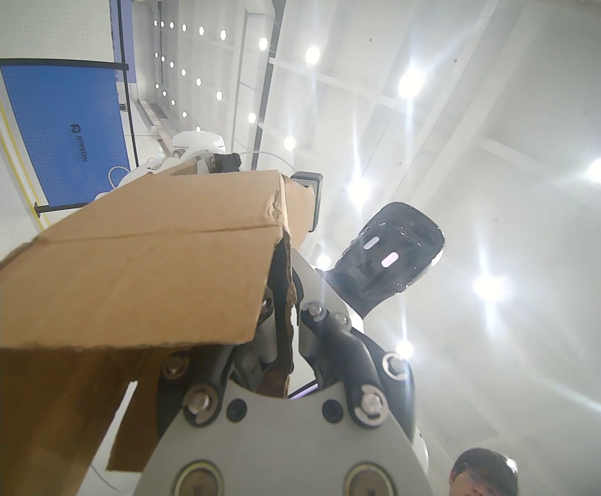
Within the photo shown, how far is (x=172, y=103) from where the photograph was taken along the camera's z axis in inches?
262.94

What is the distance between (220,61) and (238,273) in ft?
24.544

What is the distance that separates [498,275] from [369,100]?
3273 mm

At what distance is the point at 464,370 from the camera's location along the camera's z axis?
3.240m

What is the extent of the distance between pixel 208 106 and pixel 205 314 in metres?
7.800

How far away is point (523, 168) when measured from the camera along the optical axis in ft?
7.332

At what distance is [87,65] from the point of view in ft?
5.993

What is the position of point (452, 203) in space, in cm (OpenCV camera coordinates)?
(217.1, -64.0, 287.2)

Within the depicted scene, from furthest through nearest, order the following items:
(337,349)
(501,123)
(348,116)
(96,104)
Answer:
(348,116) → (501,123) → (96,104) → (337,349)

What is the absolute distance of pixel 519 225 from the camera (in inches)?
94.53

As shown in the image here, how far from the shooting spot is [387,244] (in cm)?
45.4

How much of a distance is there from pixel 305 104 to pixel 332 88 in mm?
663

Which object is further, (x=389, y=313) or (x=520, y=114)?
(x=389, y=313)

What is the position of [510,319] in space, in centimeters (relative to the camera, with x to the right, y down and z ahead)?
(283.8, 85.5, 266.8)

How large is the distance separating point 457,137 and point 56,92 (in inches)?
169.92

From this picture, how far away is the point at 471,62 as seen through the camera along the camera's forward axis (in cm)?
244.1

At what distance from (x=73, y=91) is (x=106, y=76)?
33.6cm

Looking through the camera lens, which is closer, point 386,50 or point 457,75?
point 457,75

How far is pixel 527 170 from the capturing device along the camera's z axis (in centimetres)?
221.3

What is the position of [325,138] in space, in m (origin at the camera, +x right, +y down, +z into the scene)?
(0.759, -2.283, 4.456)

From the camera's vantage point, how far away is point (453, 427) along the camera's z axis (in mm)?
3534

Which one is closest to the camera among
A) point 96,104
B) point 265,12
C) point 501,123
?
point 96,104

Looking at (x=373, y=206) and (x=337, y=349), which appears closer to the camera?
(x=337, y=349)
